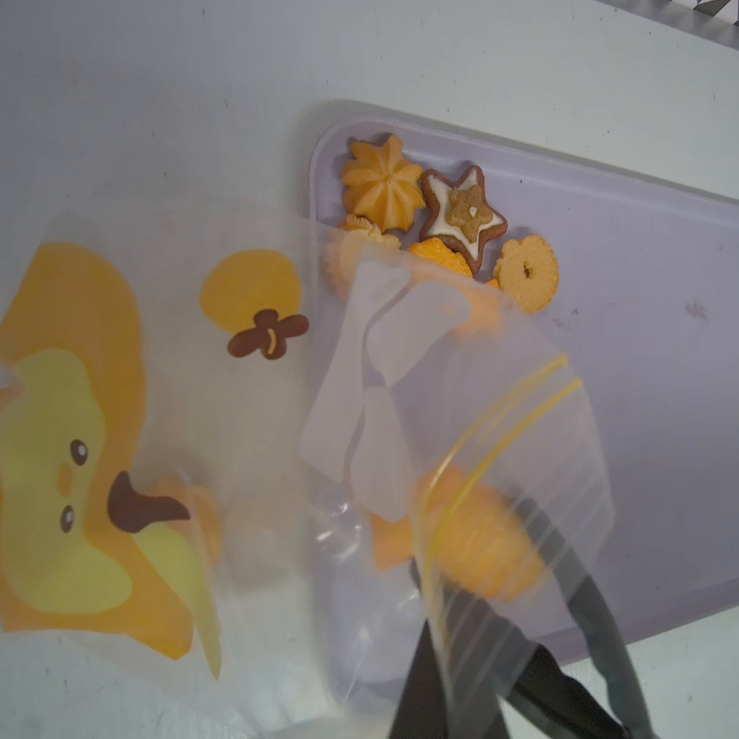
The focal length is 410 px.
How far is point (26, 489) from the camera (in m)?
0.152
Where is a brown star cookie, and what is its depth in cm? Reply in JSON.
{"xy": [462, 222], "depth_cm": 21.6}
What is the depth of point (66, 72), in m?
0.171
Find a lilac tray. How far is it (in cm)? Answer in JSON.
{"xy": [675, 314], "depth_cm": 30.3}
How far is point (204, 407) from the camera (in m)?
0.177
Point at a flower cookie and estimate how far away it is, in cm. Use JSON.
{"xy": [380, 178], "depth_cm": 20.0}
